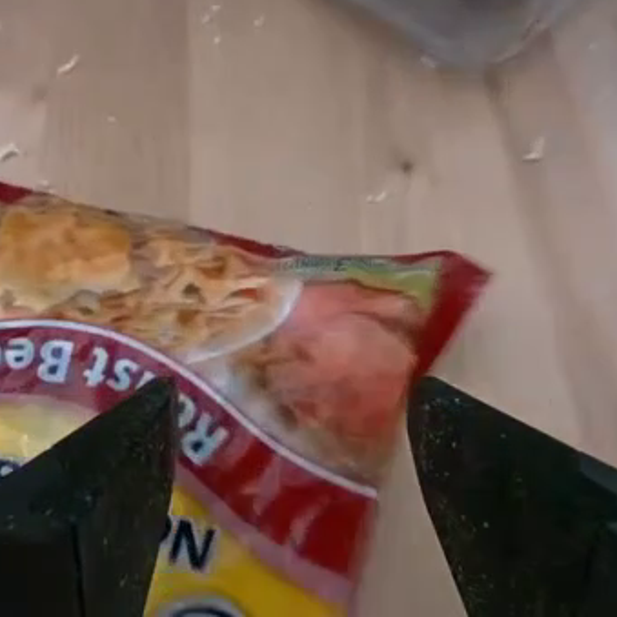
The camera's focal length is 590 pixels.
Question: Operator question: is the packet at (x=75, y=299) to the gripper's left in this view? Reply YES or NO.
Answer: YES

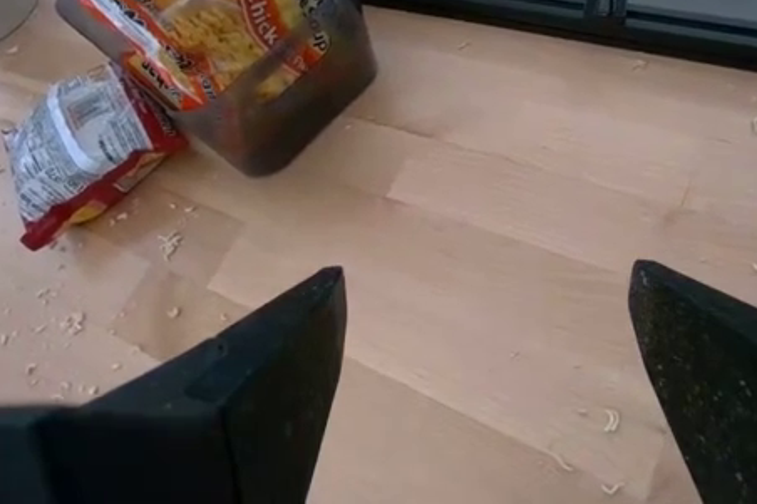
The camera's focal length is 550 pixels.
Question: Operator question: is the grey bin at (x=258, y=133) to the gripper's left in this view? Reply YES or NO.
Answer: YES

